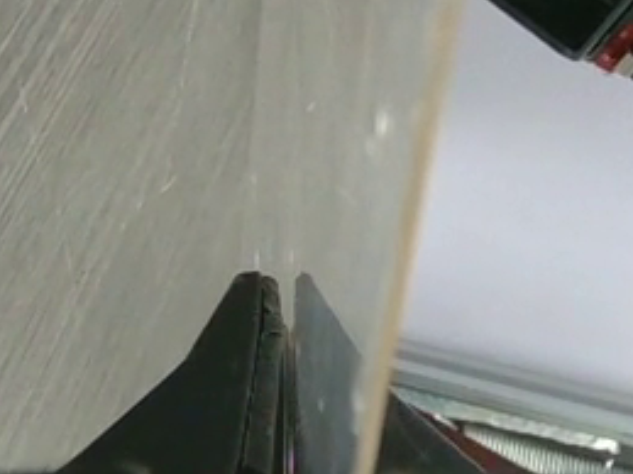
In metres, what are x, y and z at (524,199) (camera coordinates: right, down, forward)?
(0.145, -0.027, 0.736)

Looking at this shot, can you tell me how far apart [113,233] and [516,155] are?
1.732 feet

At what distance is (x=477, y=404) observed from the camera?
3.000 feet

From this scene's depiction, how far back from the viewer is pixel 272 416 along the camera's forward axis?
94mm

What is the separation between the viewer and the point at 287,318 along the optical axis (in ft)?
0.408

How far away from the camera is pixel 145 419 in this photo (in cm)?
9.3

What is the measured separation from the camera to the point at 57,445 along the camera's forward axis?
8.28 inches

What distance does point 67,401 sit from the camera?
0.208 m

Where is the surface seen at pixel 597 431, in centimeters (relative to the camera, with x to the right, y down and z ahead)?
(23.8, 16.3, 90.1)

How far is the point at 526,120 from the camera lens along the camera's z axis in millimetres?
676

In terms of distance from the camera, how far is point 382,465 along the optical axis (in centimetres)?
8.1

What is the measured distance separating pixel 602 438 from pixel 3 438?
2.612 feet

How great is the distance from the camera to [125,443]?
87 mm

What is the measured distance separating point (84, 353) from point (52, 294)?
29 mm

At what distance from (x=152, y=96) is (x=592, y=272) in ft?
2.029

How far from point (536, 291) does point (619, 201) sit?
128 millimetres

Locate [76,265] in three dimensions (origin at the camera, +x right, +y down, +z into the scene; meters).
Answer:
(-0.044, 0.005, 0.194)
